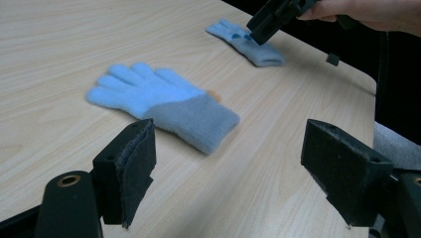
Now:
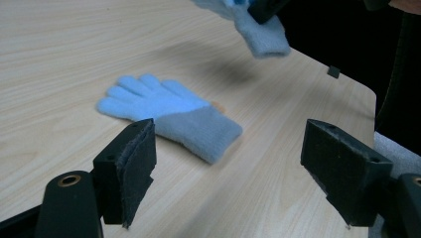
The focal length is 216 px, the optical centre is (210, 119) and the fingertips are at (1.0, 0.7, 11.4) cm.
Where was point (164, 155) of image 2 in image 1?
[157, 146]
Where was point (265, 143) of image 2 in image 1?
[263, 131]
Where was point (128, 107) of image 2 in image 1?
[120, 97]
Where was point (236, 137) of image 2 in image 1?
[233, 126]
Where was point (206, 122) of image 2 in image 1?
[202, 111]
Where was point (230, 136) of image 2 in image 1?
[227, 125]
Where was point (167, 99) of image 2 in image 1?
[160, 88]
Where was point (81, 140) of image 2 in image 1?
[70, 131]
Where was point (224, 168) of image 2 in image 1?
[221, 158]
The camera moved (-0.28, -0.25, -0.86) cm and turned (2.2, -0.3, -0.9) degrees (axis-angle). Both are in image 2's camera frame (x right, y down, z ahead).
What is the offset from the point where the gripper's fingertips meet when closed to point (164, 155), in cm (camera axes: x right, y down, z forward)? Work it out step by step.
Match in image 1: (157, 146)
Lens distortion: small
Corrected for the turn = (157, 146) rotated by (-2.2, 0.3, 0.9) degrees = (157, 154)
Parallax in x = 157 - 164 = -7 px, too small to triangulate
Depth ~ 18.2 cm
Right of the camera = (x - centre x) * depth / focal length = (164 - 210) * 18.2 / 216 = -3.9 cm
Down from the camera = (y - centre y) * depth / focal length = (155 - 119) * 18.2 / 216 = 3.0 cm
From the fingertips = (right, down, depth) - fingertips = (-3.9, 3.0, 18.2) - (1.0, 0.7, 11.4) = (-4.9, 2.3, 6.8) cm
Between the fingers? no
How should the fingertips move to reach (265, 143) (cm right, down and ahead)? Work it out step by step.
Match in image 1: (263, 131)
Lens distortion: small
Corrected for the turn = (263, 131) rotated by (-2.2, 0.3, 0.9) degrees = (264, 140)
Parallax in y = 140 - 143 = -3 px, too small to triangulate
Depth ~ 22.4 cm
Right of the camera = (x - centre x) * depth / focal length = (265 - 210) * 22.4 / 216 = 5.7 cm
Down from the camera = (y - centre y) * depth / focal length = (143 - 119) * 22.4 / 216 = 2.5 cm
From the fingertips = (right, down, depth) - fingertips = (5.7, 2.5, 22.4) - (1.0, 0.7, 11.4) = (4.7, 1.8, 11.0) cm
Between the fingers? no
